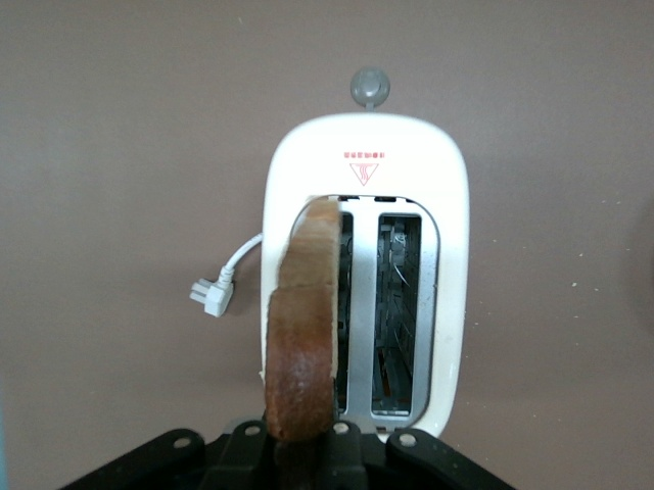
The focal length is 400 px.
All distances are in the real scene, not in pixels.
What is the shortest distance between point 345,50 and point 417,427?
33.6cm

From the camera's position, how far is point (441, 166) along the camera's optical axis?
0.234m

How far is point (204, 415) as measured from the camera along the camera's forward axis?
1.418ft

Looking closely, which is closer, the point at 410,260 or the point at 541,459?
the point at 410,260

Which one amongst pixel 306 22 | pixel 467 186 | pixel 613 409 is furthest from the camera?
pixel 613 409

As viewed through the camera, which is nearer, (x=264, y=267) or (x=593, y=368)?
(x=264, y=267)

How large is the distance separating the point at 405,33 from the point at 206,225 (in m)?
0.272

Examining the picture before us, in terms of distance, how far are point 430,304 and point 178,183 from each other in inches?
11.39

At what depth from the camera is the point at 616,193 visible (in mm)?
382

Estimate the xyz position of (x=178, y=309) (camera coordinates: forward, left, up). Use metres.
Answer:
(0.420, 0.162, -0.064)

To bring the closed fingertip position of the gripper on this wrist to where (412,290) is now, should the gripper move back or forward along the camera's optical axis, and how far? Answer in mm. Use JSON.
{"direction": "forward", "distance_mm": 86}

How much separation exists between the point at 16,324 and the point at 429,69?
51.3 centimetres

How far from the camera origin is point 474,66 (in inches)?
14.85

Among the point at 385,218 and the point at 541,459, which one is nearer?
the point at 385,218

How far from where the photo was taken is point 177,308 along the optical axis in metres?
0.420

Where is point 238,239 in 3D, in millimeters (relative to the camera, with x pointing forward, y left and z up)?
(407, 94, 10)

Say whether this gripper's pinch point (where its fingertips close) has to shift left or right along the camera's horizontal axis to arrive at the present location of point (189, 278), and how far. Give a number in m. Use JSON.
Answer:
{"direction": "left", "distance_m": 0.137}

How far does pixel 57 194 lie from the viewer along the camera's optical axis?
413mm

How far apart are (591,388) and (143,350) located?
1.553 feet

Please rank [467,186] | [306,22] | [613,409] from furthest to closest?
1. [613,409]
2. [306,22]
3. [467,186]

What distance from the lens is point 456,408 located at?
41.5 cm

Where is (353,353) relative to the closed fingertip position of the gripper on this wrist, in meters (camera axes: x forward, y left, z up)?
(0.088, -0.025, -0.004)

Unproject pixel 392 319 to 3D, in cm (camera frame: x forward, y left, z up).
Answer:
(26.2, -4.1, -4.6)

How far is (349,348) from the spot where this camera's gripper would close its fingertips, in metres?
0.091

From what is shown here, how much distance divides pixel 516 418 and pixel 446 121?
31.4cm

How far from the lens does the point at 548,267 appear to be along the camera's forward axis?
39.4 cm

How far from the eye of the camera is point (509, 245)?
0.394 meters
